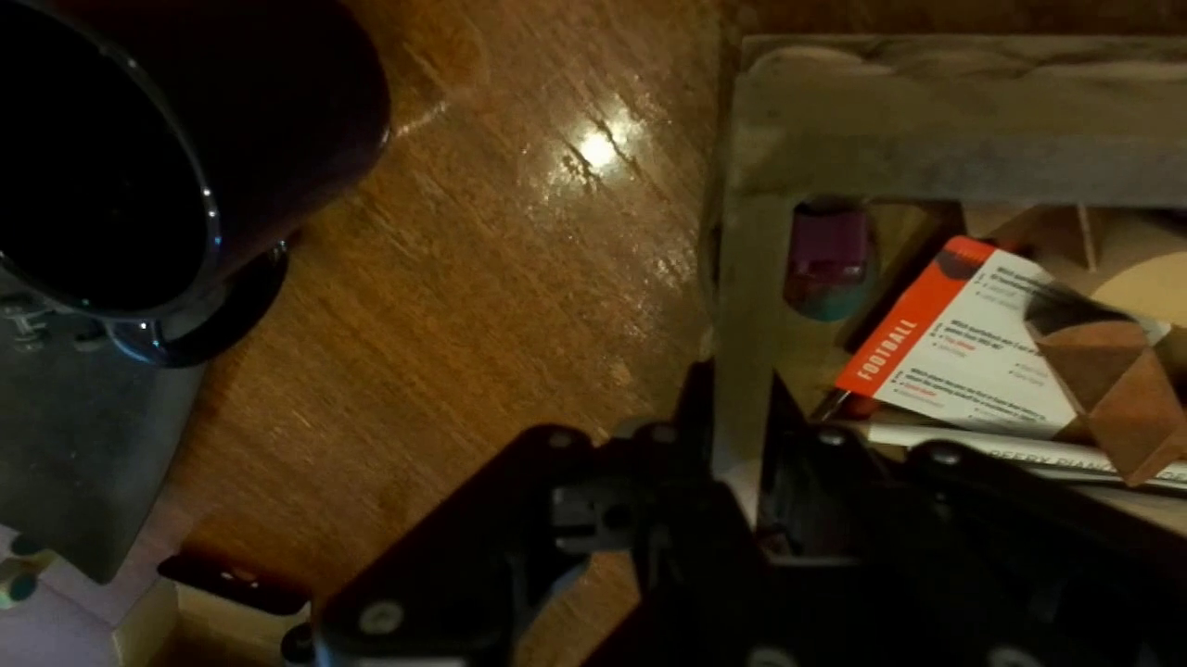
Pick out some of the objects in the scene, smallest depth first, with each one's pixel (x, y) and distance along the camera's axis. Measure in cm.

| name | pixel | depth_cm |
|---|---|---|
| brown folded cardboard piece | [1104, 362] | 19.4 |
| dark mug | [159, 157] | 23.3 |
| gray metal plate | [89, 440] | 33.8 |

